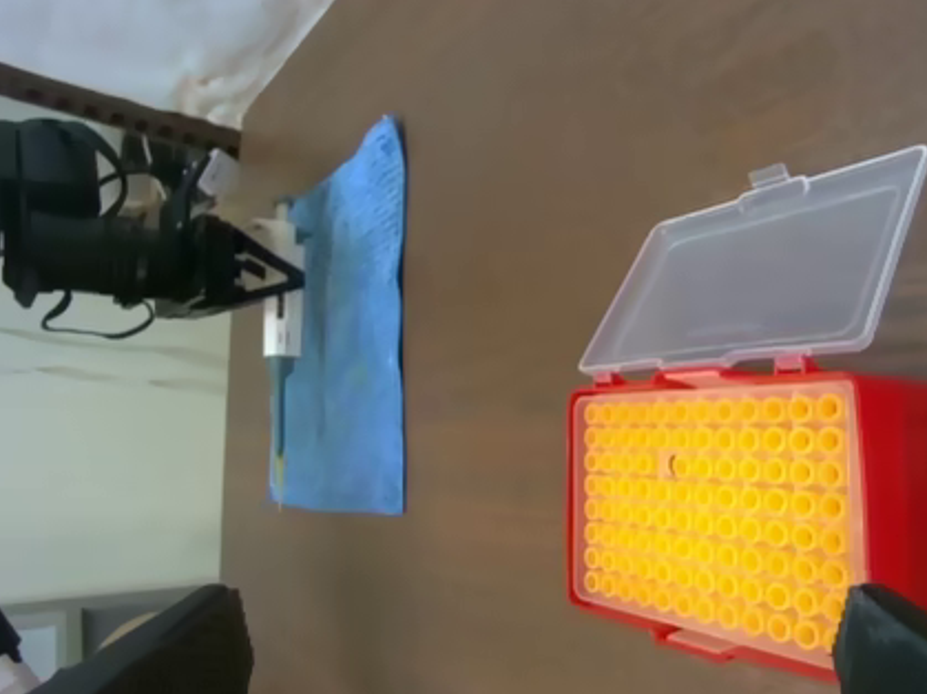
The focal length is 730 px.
Query: What is the Euclidean distance from the gripper fingertips to the box near column 755, row 511?
Result: ~13.9cm
